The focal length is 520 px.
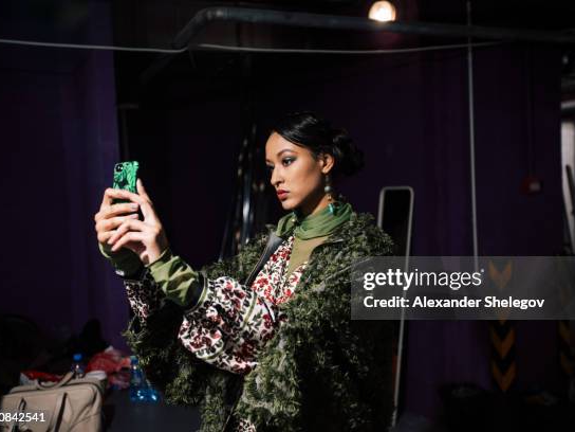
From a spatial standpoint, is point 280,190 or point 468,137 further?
point 468,137

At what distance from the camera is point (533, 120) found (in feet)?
11.2

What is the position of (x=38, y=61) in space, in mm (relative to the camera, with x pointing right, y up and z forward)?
(-1758, 1086, 3669)

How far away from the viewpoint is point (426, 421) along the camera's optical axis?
3512 millimetres

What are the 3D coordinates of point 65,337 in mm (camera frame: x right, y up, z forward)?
(-1623, -883, 3787)

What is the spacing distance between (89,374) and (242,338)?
1894mm

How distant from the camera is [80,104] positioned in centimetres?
361

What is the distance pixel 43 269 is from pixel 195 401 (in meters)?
2.84

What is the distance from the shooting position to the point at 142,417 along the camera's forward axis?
2.32 m

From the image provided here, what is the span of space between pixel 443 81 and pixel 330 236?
7.93ft

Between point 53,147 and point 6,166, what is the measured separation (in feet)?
1.07

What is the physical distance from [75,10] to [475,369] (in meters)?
3.44

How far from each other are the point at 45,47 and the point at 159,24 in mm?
860

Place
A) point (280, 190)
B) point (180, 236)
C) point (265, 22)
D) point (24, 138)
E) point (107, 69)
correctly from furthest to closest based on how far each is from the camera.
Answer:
point (180, 236) → point (24, 138) → point (107, 69) → point (265, 22) → point (280, 190)

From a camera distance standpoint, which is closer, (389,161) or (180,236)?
(389,161)

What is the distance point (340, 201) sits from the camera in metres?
1.40

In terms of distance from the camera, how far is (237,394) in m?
1.26

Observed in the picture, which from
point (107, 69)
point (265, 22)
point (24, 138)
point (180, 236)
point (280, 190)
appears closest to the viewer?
point (280, 190)

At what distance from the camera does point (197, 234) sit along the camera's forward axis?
535 centimetres

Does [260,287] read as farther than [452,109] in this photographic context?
No

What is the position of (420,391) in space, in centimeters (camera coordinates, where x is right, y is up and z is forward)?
(93, -122, 360)

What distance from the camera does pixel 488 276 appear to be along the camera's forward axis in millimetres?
3327

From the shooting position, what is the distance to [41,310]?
12.2 feet
